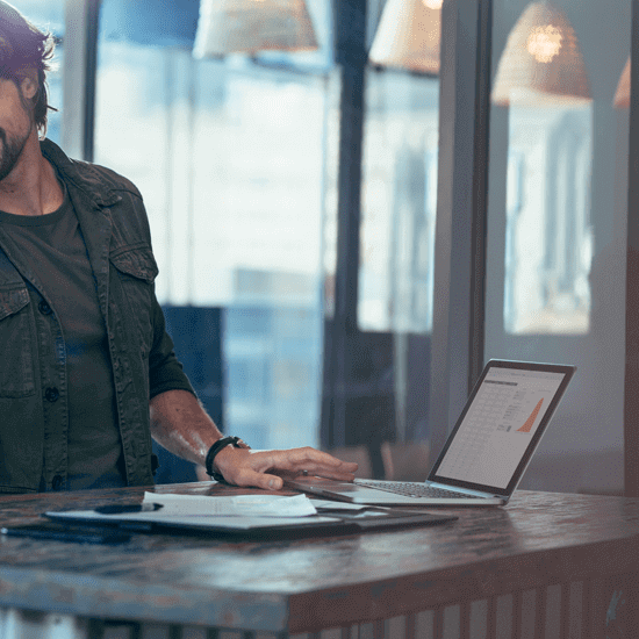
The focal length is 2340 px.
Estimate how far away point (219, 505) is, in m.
2.901
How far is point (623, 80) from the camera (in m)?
3.855
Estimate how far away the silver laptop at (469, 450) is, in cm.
317.9
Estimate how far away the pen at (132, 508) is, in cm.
286.2
